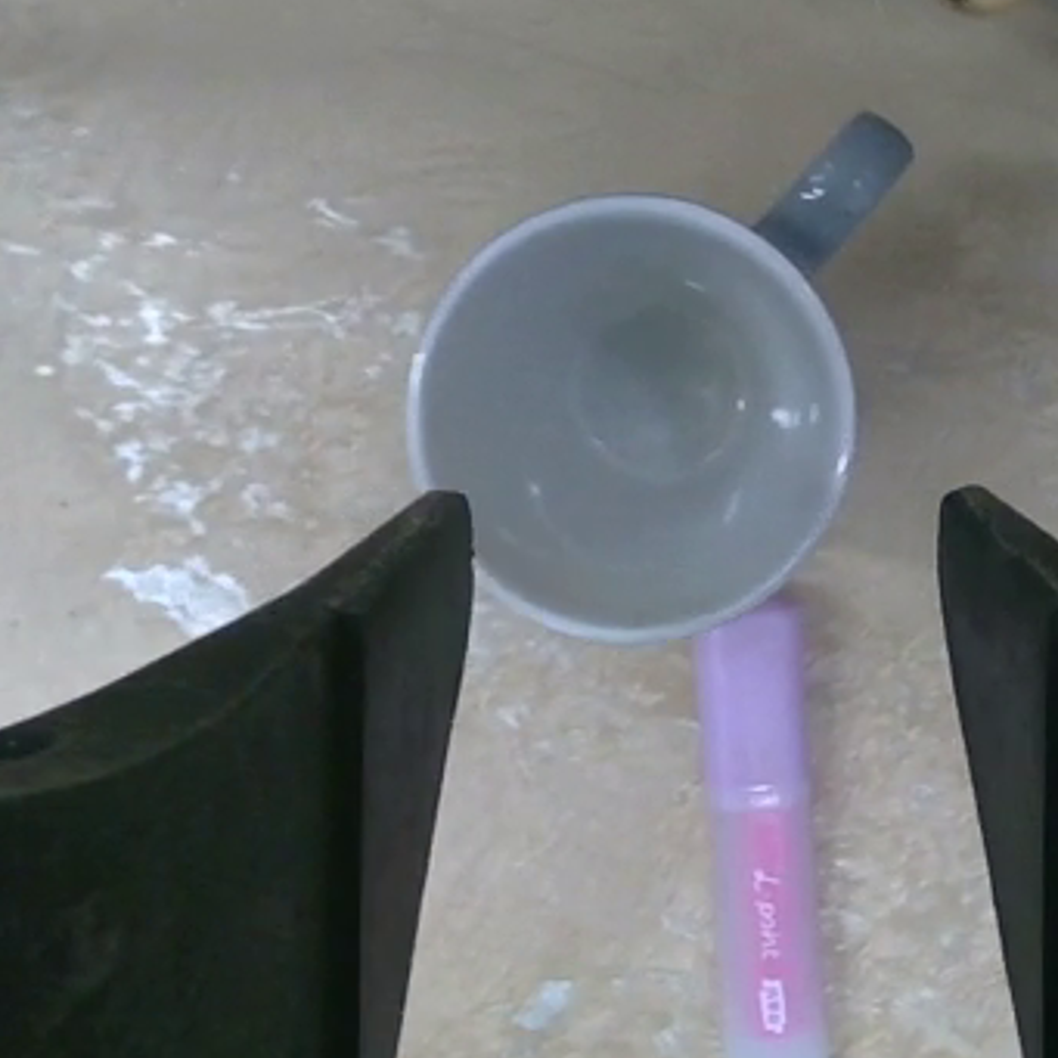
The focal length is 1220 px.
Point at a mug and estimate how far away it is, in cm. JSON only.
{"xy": [634, 398], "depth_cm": 27.2}
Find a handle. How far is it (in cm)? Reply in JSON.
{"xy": [867, 156], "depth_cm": 20.2}
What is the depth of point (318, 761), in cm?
9.0
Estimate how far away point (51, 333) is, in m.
0.276
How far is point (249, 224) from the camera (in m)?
0.274
